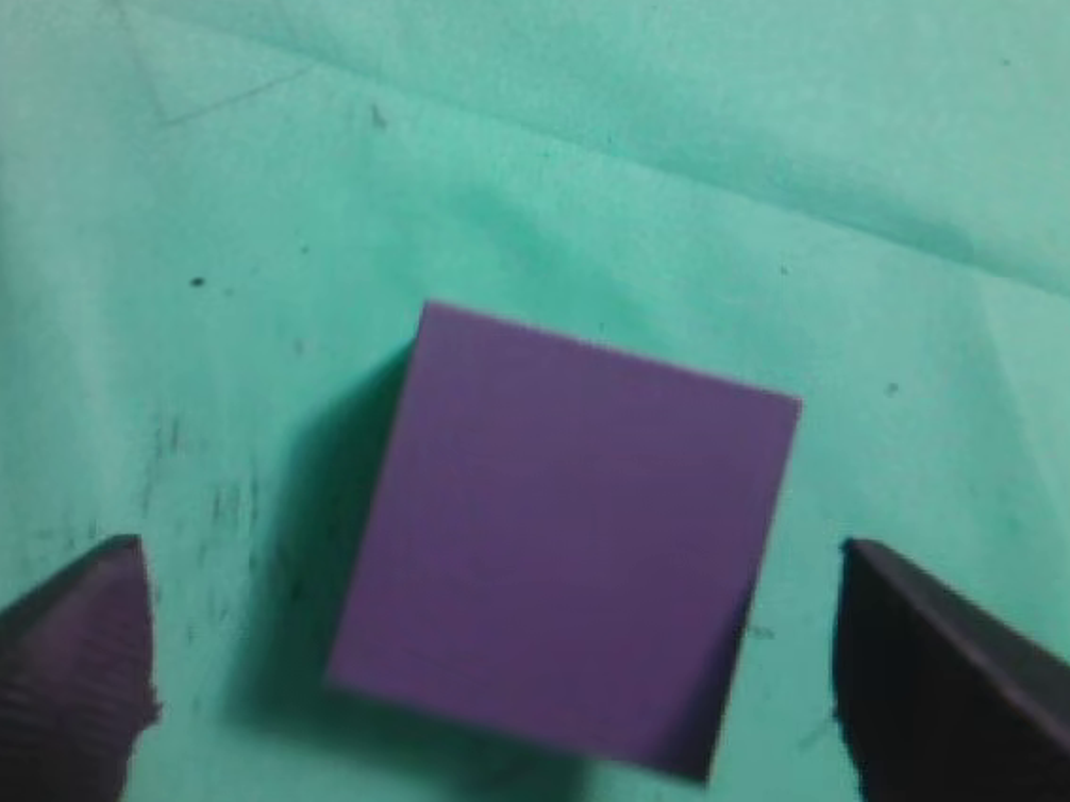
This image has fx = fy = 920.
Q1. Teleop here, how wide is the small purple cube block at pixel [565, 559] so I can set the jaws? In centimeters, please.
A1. 5.7

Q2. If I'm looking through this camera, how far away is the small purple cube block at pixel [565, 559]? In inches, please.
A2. 5.3

